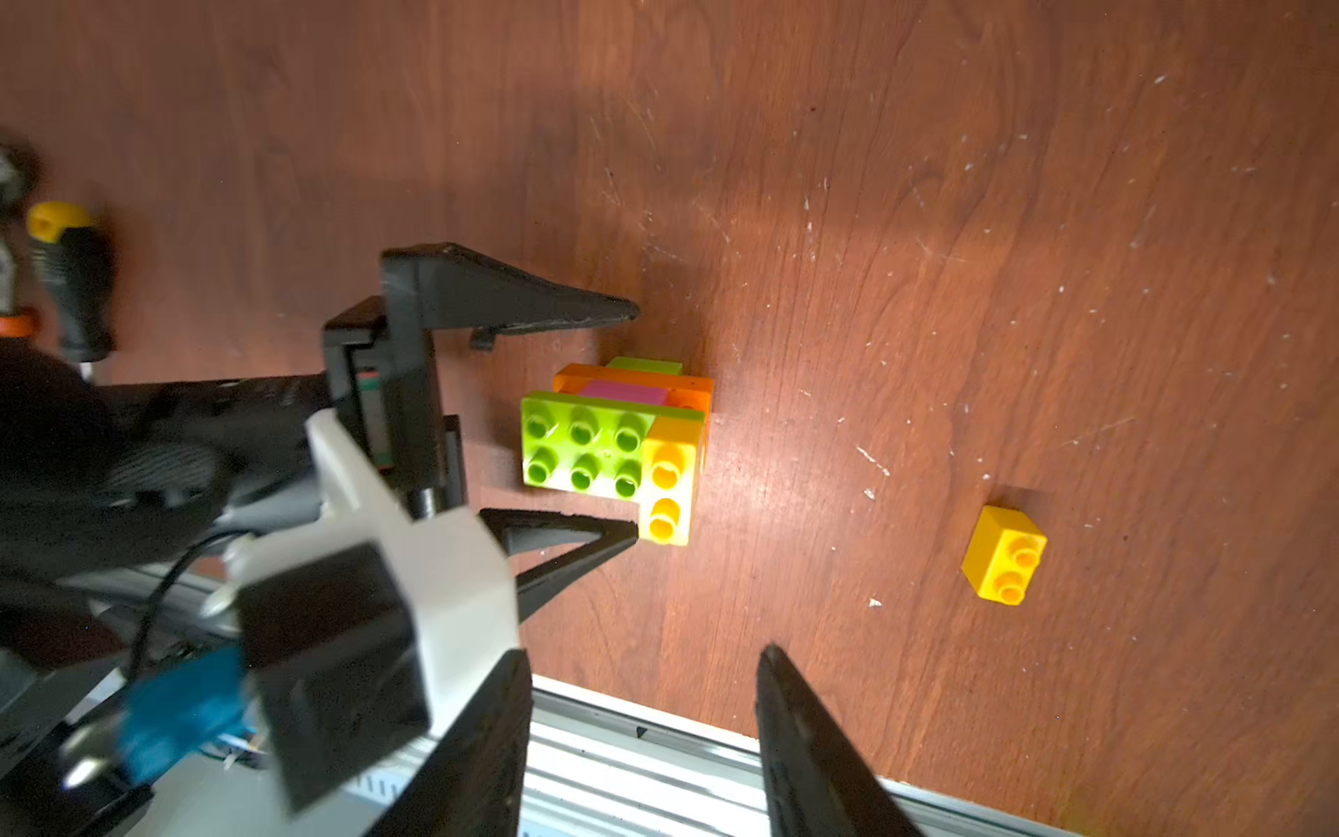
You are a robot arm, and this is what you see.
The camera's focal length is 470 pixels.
How long is the yellow brick at (x=1006, y=545)? Answer in inches.
Answer:
1.4
What is the distance between the camera and the lime-green brick at (x=579, y=434)? Answer in inches.
Answer:
6.6
